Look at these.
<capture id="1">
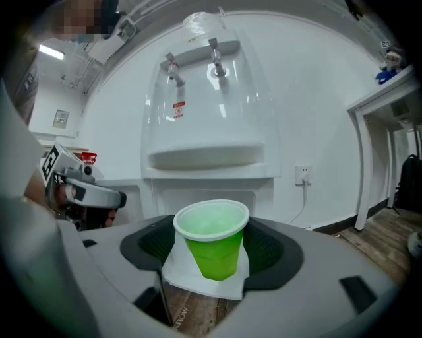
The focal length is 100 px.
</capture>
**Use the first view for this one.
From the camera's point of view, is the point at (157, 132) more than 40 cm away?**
no

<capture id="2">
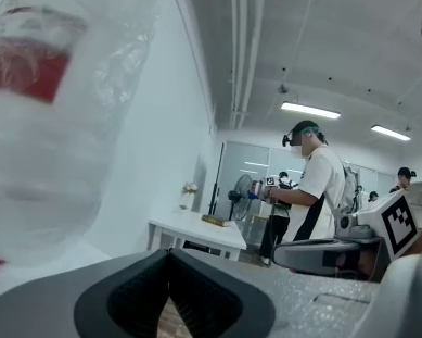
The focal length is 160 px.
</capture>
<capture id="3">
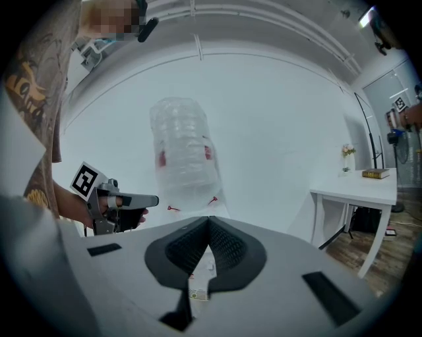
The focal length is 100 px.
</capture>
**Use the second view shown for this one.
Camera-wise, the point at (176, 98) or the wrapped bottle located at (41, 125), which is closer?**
wrapped bottle located at (41, 125)

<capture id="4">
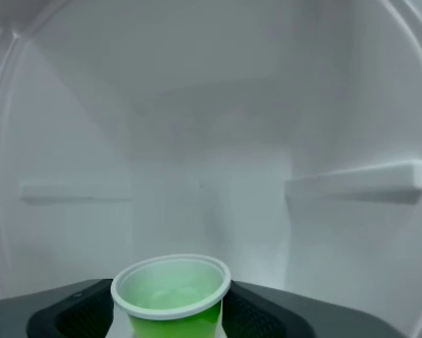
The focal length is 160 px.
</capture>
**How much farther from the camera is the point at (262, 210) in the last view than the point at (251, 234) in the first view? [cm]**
11.1

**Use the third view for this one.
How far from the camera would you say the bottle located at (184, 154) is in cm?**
35.9

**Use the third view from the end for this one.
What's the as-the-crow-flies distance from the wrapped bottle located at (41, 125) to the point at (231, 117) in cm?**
402.0

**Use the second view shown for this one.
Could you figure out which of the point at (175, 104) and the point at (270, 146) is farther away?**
point at (270, 146)

